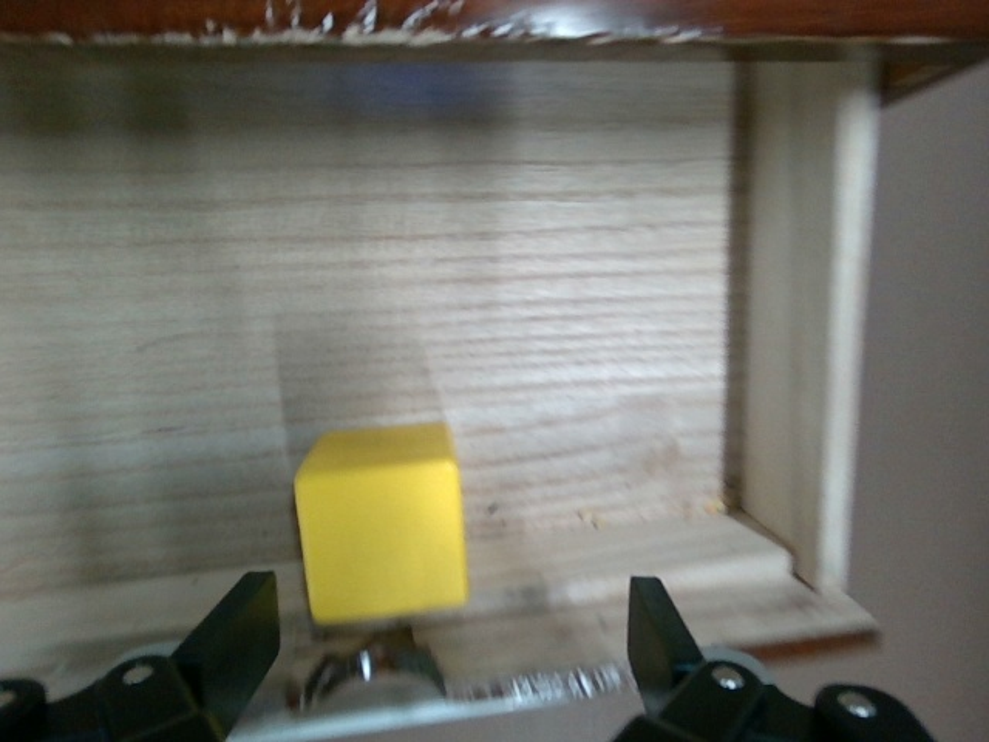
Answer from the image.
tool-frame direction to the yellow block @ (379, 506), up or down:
up
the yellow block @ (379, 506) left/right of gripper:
left
